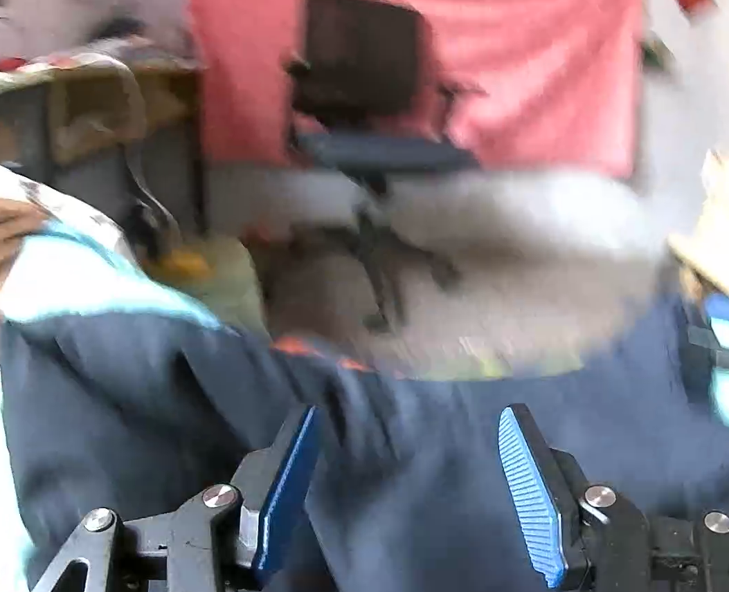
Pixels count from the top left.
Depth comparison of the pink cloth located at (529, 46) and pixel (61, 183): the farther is the pink cloth located at (529, 46).
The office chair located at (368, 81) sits 4.1 feet from the camera.
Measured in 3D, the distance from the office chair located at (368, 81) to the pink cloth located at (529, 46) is 2.3 feet.
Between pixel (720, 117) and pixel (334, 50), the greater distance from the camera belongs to pixel (720, 117).
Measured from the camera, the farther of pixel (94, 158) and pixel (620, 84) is pixel (620, 84).
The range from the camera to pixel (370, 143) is 3.5 feet.
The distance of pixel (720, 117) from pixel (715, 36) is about 1.5 feet.
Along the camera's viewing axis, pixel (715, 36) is 4.3 feet out.
